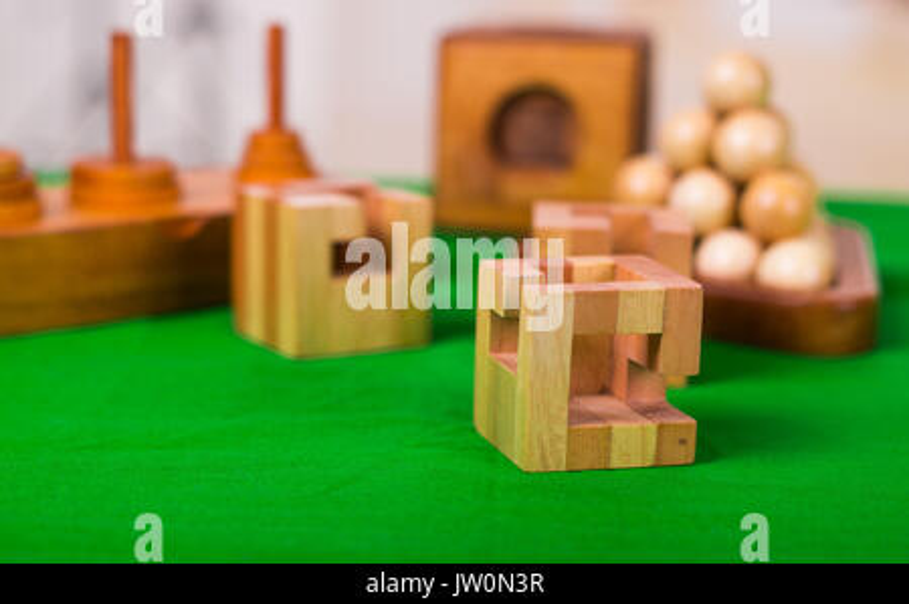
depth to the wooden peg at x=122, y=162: 0.793 metres
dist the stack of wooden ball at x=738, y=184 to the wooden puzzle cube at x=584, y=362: 0.171 metres
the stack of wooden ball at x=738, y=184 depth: 0.787 metres
